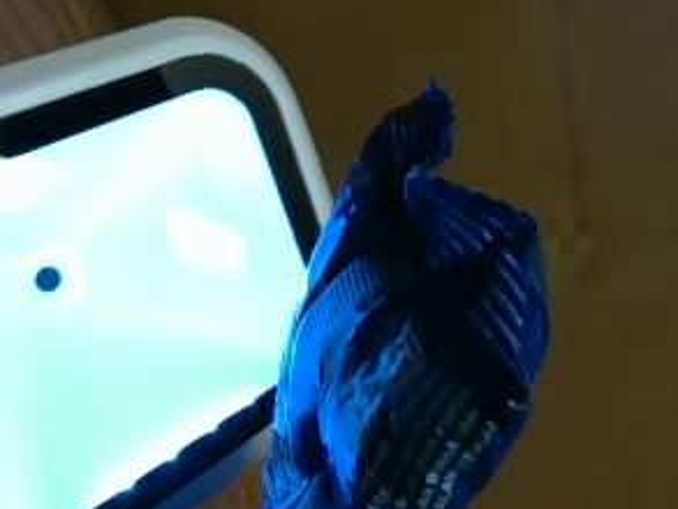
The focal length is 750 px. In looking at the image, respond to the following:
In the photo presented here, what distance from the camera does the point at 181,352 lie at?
14.4cm

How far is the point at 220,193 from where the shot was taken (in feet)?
0.480

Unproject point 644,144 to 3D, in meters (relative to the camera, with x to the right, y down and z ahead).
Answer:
(0.080, -0.029, 0.192)

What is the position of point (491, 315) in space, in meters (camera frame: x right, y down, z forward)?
(0.016, 0.007, 0.080)

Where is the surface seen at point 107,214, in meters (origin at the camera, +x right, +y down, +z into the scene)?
(-0.040, -0.007, 0.134)

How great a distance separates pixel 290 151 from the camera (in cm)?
15.4

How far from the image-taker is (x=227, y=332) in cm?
15.0

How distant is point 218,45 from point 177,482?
8.3 centimetres

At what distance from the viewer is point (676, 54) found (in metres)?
0.178

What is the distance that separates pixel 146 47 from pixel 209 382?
0.064m

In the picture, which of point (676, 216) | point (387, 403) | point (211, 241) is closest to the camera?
point (387, 403)

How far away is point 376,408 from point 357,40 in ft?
0.519

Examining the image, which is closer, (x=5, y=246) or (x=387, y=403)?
(x=387, y=403)

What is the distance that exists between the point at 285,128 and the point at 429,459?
0.094 metres

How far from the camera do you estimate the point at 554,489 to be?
0.264 metres

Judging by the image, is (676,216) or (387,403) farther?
(676,216)

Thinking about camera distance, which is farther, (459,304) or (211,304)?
(211,304)

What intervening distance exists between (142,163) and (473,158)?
0.108m

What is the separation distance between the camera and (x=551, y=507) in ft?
0.883

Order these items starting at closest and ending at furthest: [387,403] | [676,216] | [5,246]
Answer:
1. [387,403]
2. [5,246]
3. [676,216]

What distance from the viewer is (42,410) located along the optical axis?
5.08 inches

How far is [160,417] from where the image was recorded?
0.142 meters

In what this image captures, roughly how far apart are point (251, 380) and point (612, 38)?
12.1 centimetres
